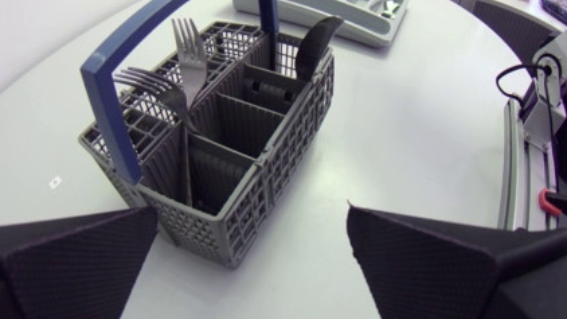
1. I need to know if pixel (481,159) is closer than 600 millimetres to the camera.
yep
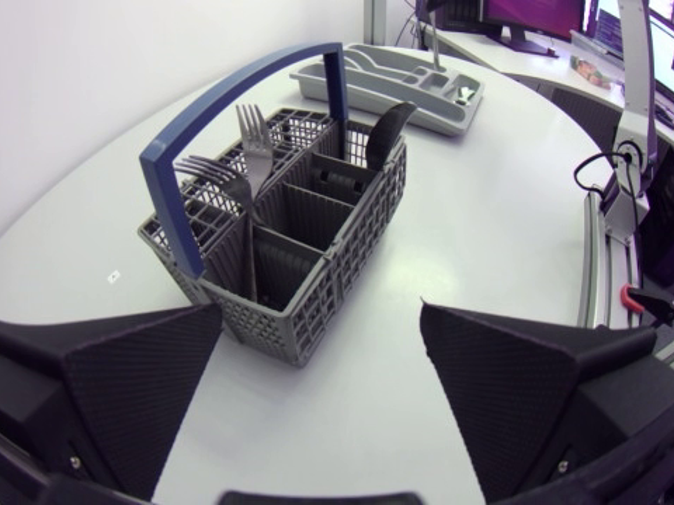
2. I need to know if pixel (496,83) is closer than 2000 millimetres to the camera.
yep
